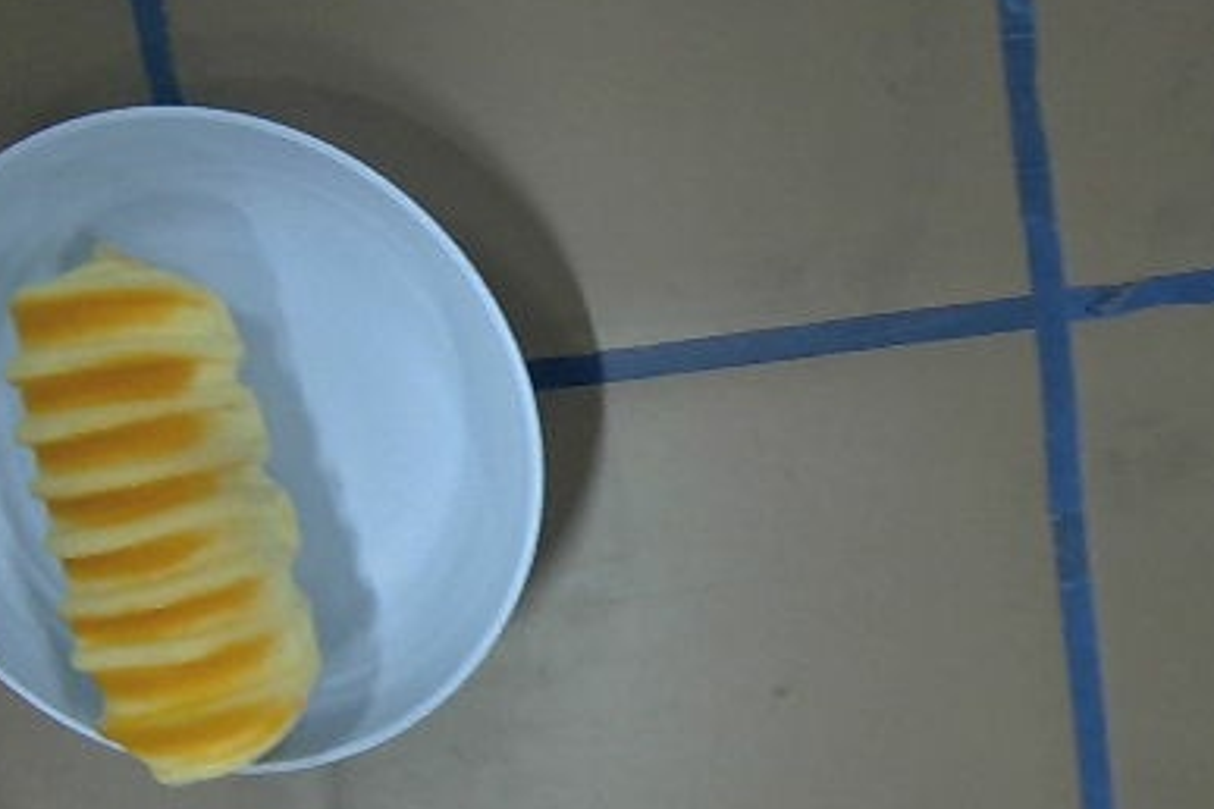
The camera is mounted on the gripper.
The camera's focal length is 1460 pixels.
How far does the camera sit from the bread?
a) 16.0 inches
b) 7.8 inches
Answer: a)
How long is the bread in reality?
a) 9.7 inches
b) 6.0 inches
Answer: b)
